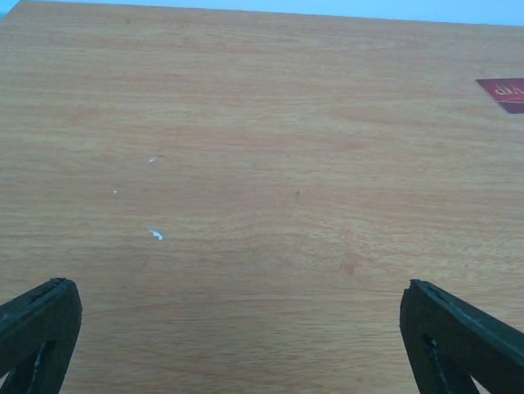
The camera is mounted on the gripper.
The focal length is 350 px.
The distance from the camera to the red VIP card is 12.7 in.
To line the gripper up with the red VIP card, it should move 9.8 in to the right and 0.2 in up.
